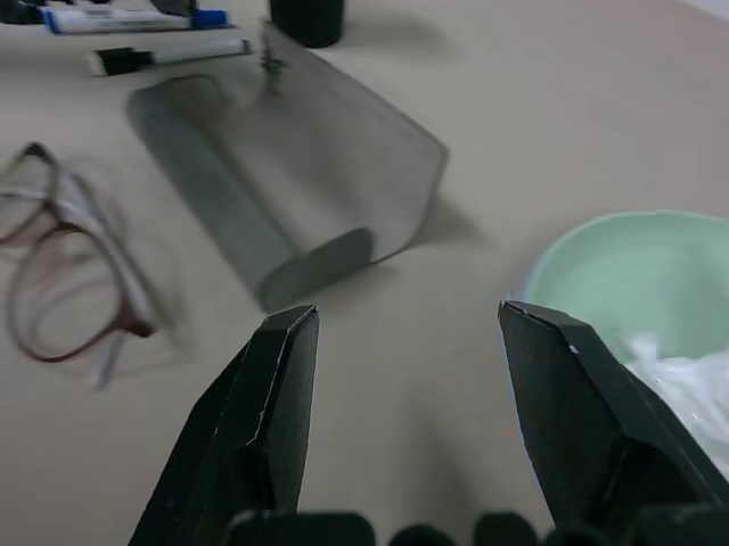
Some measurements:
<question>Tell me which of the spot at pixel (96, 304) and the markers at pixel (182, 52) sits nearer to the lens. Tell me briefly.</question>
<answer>Closer: the spot at pixel (96, 304)</answer>
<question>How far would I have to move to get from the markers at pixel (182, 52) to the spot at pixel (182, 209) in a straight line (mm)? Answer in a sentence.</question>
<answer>The distance is about 147mm.</answer>
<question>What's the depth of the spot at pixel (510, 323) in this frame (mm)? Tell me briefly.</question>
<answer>Close to 97mm.</answer>
